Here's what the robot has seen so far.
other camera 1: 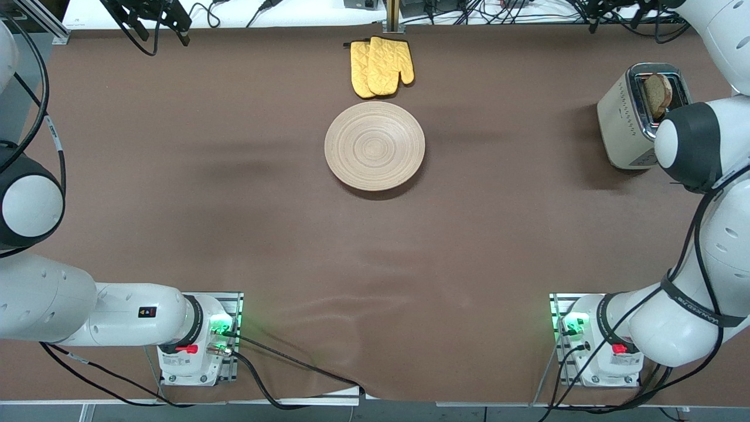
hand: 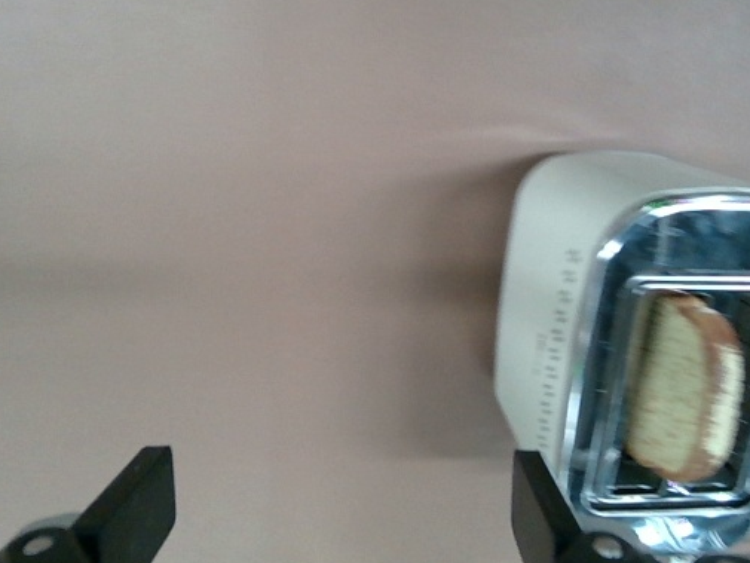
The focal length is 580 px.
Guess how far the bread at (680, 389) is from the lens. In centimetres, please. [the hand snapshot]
31.9 cm
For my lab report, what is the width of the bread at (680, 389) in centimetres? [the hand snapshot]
6.6 cm
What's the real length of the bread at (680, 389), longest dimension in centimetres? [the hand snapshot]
10.6 cm
